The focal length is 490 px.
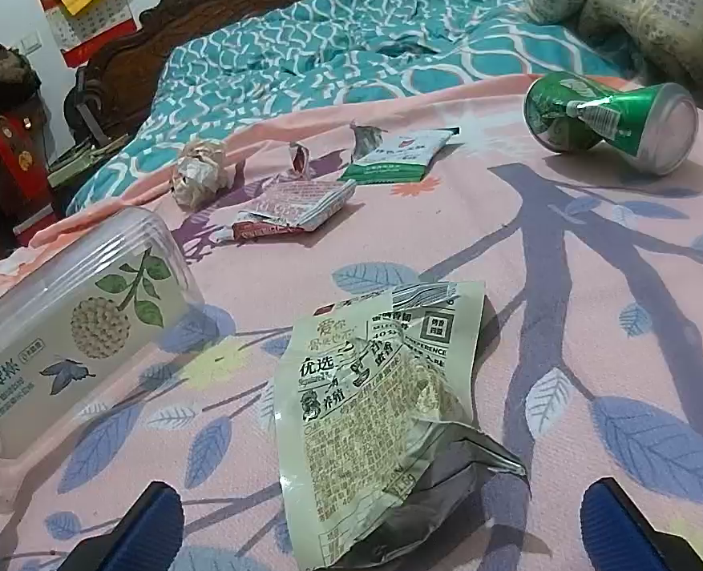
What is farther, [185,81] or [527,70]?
[185,81]

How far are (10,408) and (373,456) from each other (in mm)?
159

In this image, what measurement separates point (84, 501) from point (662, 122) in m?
0.32

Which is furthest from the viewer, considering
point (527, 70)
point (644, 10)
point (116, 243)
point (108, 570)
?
point (527, 70)

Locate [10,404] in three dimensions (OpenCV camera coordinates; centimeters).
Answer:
(-14.5, 4.4, 16.9)

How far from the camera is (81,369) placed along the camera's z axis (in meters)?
0.19

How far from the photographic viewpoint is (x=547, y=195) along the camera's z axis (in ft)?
0.84

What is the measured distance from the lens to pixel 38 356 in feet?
0.58

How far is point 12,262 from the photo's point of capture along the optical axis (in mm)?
539

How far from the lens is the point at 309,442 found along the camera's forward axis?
0.14 meters

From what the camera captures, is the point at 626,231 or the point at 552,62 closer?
the point at 626,231

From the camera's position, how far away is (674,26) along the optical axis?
449 mm

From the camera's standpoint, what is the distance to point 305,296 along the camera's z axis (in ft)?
0.75

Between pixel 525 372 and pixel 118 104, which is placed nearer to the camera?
pixel 525 372

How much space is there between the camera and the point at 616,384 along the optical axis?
0.14 m

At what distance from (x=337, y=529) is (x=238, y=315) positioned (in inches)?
5.40

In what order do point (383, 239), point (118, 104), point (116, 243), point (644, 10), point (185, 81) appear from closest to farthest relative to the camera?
1. point (116, 243)
2. point (383, 239)
3. point (644, 10)
4. point (185, 81)
5. point (118, 104)

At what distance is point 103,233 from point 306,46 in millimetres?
1669

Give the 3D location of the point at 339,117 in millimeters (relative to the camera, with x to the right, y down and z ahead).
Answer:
(-15, -192, 540)

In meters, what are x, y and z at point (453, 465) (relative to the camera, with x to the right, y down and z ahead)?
(0.022, 0.040, 0.103)

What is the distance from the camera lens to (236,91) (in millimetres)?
1197

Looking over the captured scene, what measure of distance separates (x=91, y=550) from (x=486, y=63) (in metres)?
0.70

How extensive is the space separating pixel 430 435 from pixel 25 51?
2.56 metres
